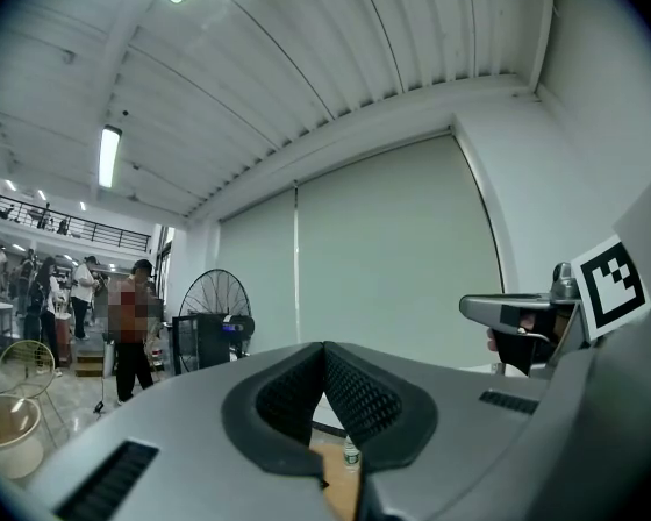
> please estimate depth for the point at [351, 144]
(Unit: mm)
about 1628 millimetres
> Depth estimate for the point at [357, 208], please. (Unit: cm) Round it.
about 166 centimetres
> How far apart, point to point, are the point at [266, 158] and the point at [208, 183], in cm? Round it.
about 117 centimetres
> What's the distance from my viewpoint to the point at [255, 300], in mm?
about 2208 millimetres
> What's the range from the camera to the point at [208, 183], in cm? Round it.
about 238 centimetres
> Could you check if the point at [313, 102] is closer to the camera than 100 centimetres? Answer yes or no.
no
